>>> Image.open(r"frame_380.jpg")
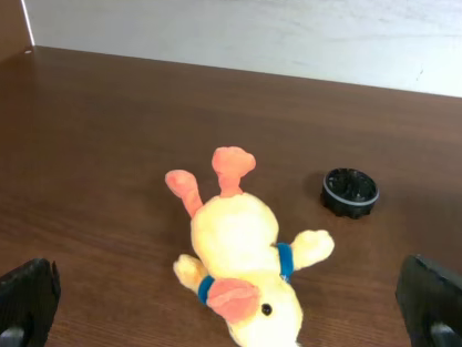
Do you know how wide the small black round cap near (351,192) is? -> 5.2 cm
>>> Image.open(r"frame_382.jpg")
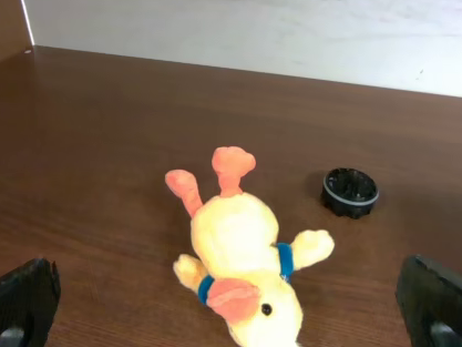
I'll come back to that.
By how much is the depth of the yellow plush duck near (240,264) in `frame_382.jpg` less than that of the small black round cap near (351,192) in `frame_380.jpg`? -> 11.3 cm
